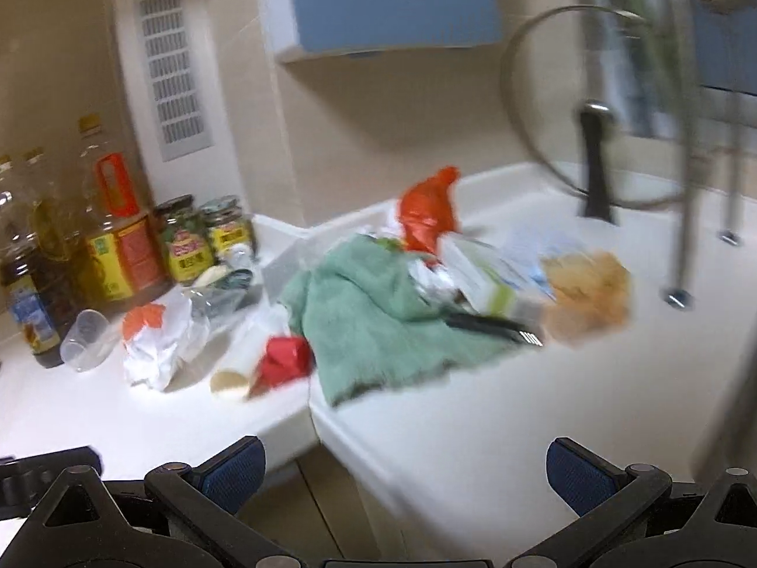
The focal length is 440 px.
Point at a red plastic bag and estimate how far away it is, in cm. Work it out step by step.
Pixel: (424, 210)
Opposite edges: (397, 207), (453, 211)
Apparent span = sqrt((453 - 397)^2 + (211 - 207)^2) = 56 px
Real span ≈ 6.0 cm
Depth = focal length * real span / apparent span = 440 * 6.0 / 56 = 47.1 cm
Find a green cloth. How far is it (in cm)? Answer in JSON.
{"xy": [372, 331], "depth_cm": 35.1}
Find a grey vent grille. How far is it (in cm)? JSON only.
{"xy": [165, 30], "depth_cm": 47.4}
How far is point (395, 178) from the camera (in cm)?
56.0
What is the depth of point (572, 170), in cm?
67.5
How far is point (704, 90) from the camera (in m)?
0.523
